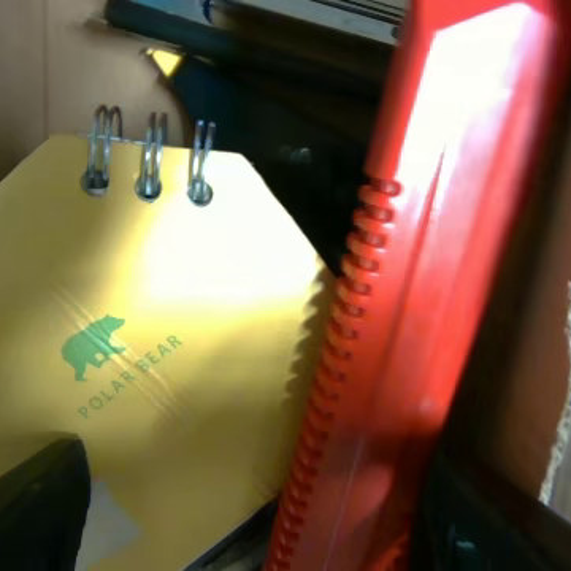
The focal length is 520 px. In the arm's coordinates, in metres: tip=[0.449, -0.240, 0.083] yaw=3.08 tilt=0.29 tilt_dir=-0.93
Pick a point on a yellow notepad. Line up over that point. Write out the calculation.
Yellow notepad: pixel (102, 318)
Where the gripper would land: (251, 468)
Offset right in the picture ~ -0.026 m
Offset up in the picture ~ 0.028 m
Picture right, in the arm's axes = (cos(yaw), sin(yaw)) = (cos(3.08), sin(3.08)) = (-0.998, 0.062)
Picture up, in the arm's axes = (-sin(yaw), cos(yaw)) = (-0.062, -0.998)
Move = offset right * picture right + offset up * picture up = -0.026 * (-0.998, 0.062) + 0.028 * (-0.062, -0.998) = (0.024, -0.030) m
Target = tip + move = (0.449, -0.240) + (0.024, -0.030) = (0.473, -0.270) m
Length of the move = sqrt(0.024**2 + (-0.030)**2) = 0.038 m
Lined up already (within 0.02 m)? 0.038 >= 0.02, so no
